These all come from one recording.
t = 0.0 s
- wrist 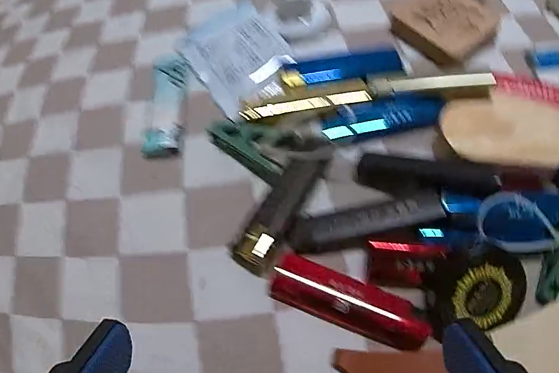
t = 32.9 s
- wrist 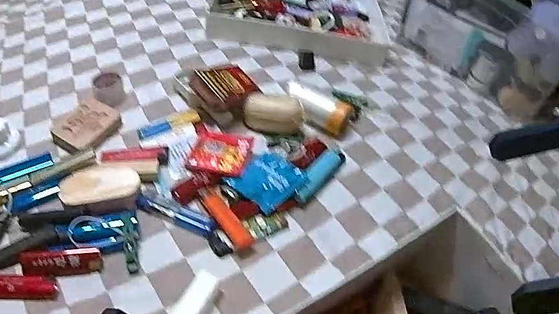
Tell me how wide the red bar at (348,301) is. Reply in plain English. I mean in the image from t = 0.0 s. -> Approximately 2.4 cm.
